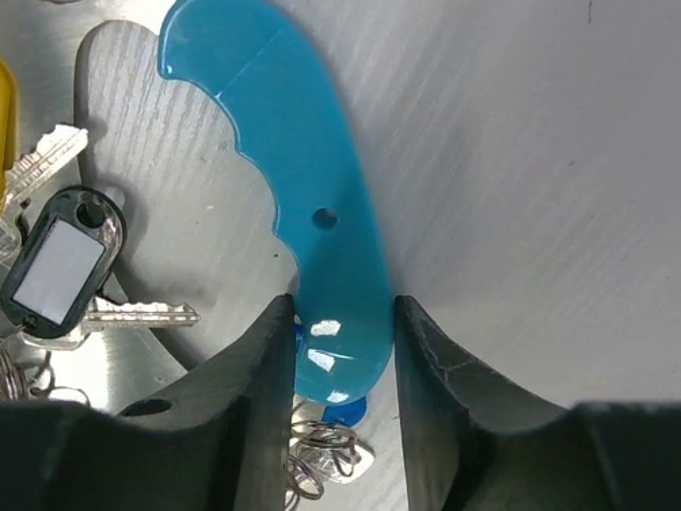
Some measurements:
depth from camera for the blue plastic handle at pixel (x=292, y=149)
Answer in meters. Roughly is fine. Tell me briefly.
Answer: Its depth is about 0.13 m.
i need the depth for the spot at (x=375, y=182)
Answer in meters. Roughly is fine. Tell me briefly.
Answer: 0.13 m from the camera.
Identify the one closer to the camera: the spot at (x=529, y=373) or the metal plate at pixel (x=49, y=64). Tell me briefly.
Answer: The closer one is the metal plate at pixel (x=49, y=64).
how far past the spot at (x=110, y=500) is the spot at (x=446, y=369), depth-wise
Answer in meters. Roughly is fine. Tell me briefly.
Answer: 0.05 m more distance.
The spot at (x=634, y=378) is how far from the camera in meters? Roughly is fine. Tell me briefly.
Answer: About 0.16 m.
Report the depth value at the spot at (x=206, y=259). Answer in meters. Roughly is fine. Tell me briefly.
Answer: Maybe 0.15 m.
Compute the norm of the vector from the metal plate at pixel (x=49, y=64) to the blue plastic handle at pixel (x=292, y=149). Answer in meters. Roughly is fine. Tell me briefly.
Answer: Roughly 0.06 m in a straight line.
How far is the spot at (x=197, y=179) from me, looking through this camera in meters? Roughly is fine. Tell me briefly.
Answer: Looks like 0.14 m.
